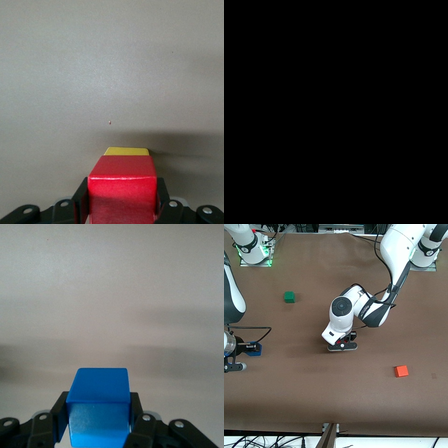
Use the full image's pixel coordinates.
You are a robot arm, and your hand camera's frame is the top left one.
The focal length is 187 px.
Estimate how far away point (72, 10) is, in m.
0.220
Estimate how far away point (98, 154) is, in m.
0.232
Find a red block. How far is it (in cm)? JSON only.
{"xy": [121, 192], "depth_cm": 14.1}
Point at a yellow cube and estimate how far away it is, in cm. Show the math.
Pixel: (126, 151)
Edges: (106, 151), (148, 151)
Size in the image = 148 - 106 = 42 px
Real size ~ 4.9 cm
Depth = focal length * real size / size in the image = 187 * 4.9 / 42 = 21.8 cm
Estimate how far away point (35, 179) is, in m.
0.234
